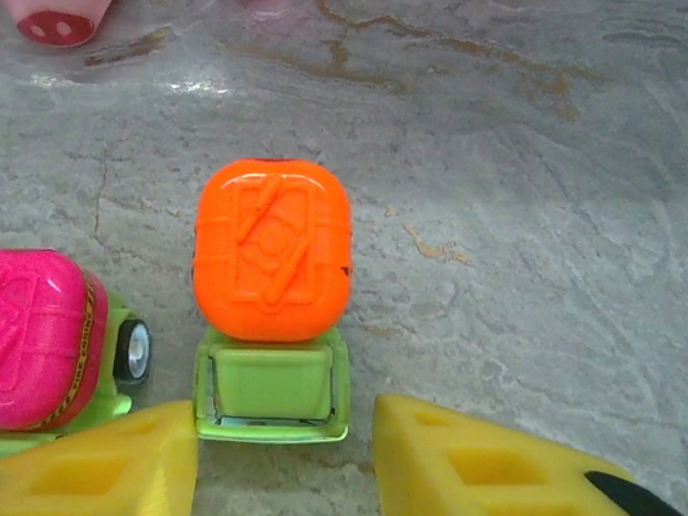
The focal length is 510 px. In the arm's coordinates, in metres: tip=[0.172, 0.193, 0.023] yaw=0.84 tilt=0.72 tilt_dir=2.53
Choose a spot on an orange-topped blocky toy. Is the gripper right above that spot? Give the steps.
Orange-topped blocky toy: pixel (273, 265)
Spot straight below the gripper: (285, 421)
Error right in the image: about 0.001 m
Error up in the image: about 0.024 m
Image right, in the arm's axes = (cos(yaw), sin(yaw)) = (cos(0.84), sin(0.84)) = (0.667, 0.745)
Image up, in the arm's axes = (-sin(yaw), cos(yaw)) = (-0.745, 0.667)
Move = error right * image right + error up * image up = 0.001 * (0.667, 0.745) + 0.024 * (-0.745, 0.667) = (-0.017, 0.017) m
New position = tip + move = (0.172, 0.193) + (-0.017, 0.017) = (0.155, 0.210) m
Length of the move = sqrt((-0.017)^2 + 0.017^2) = 0.024 m
Lined up (within 0.02 m)? 0.024 >= 0.02, so no
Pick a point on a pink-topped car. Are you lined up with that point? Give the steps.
Pink-topped car: pixel (32, 345)
Spot straight below the gripper: (285, 421)
Error right in the image: about -0.037 m
Error up in the image: about 0.013 m
Image right, in the arm's axes = (cos(yaw), sin(yaw)) = (cos(0.84), sin(0.84)) = (0.667, 0.745)
Image up, in the arm's axes = (-sin(yaw), cos(yaw)) = (-0.745, 0.667)
Move = error right * image right + error up * image up = -0.037 * (0.667, 0.745) + 0.013 * (-0.745, 0.667) = (-0.034, -0.019) m
New position = tip + move = (0.172, 0.193) + (-0.034, -0.019) = (0.138, 0.174) m
Length of the move = sqrt((-0.034)^2 + (-0.019)^2) = 0.039 m
Lined up (within 0.02 m)? 0.039 >= 0.02, so no
